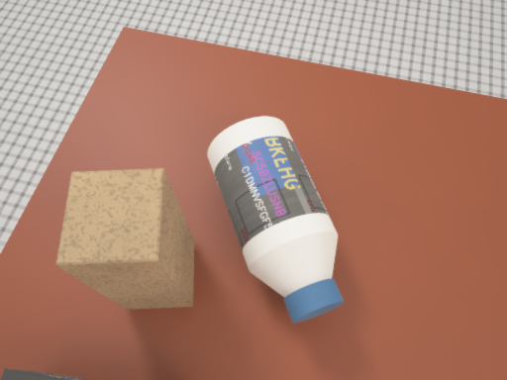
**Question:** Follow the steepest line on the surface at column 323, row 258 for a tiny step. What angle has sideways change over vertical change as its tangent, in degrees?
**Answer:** 44 deg

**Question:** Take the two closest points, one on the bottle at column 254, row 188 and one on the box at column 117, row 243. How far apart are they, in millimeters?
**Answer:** 25 millimetres

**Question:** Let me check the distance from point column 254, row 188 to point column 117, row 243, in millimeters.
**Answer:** 87 millimetres

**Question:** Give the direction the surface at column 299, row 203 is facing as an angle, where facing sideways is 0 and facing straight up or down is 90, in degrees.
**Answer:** 71 deg

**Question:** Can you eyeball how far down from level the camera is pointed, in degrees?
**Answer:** 64 deg

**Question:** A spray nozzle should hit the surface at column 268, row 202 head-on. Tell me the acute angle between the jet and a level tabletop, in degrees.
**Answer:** 76 deg

